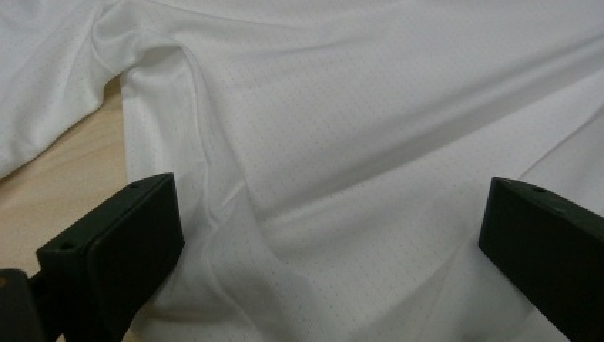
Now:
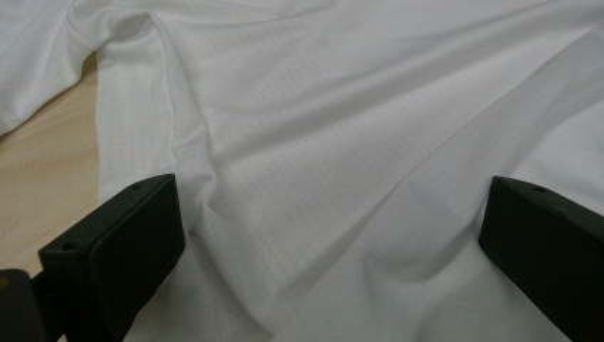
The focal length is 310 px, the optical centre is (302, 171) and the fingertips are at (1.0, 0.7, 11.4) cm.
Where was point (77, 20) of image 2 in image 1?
[101, 39]
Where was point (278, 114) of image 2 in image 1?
[332, 161]
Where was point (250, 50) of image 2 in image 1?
[293, 83]
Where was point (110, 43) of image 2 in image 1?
[135, 69]
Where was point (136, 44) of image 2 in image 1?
[164, 74]
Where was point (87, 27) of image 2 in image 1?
[112, 51]
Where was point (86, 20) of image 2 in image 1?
[110, 40]
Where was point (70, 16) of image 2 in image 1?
[93, 33]
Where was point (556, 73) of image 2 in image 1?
out of view
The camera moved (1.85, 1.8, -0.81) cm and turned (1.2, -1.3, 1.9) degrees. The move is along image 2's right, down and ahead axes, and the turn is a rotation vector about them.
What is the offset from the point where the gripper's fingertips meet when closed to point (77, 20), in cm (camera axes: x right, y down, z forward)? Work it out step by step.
Same point in image 1: (101, 39)
Lens distortion: small
With the camera's turn undone = (101, 39) rotated by (-1.2, 1.3, -1.9) degrees = (108, 55)
Parallax in y = 55 - 20 = 35 px
Pixels from centre = 55 - 171 = -116 px
Depth = (focal length * move down - pixels from centre * move ahead) / parallax = (310 * 1.8 - (-116) * (-0.81)) / 35 = (558 - 93.96) / 35 = 464.04 / 35 = 13.3 cm
Right of the camera = (x - centre x) * depth / focal length = (77 - 302) * 13.3 / 310 = -9.7 cm
Down from the camera = (y - centre y) * depth / focal length = (20 - 171) * 13.3 / 310 = -6.5 cm
From the fingertips = (right, down, depth) - fingertips = (-9.7, -6.5, 13.3) - (1.0, 0.7, 11.4) = (-10.7, -7.2, 1.9) cm
If I closed now, would that point be between the fingertips? no
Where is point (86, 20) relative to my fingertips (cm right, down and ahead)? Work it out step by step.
Same point in image 1: (110, 40)
Lens distortion: small
With the camera's turn undone = (110, 40) rotated by (-1.2, 1.3, -1.9) degrees = (117, 55)
Parallax in y = 55 - 20 = 35 px
Pixels from centre = 55 - 171 = -116 px
Depth = (focal length * move down - pixels from centre * move ahead) / parallax = (310 * 1.8 - (-116) * (-0.81)) / 35 = (558 - 93.96) / 35 = 464.04 / 35 = 13.3 cm
Right of the camera = (x - centre x) * depth / focal length = (86 - 302) * 13.3 / 310 = -9.3 cm
Down from the camera = (y - centre y) * depth / focal length = (20 - 171) * 13.3 / 310 = -6.5 cm
From the fingertips = (right, down, depth) - fingertips = (-9.3, -6.5, 13.3) - (1.0, 0.7, 11.4) = (-10.3, -7.2, 1.9) cm
If I closed now, would that point be between the fingertips? no
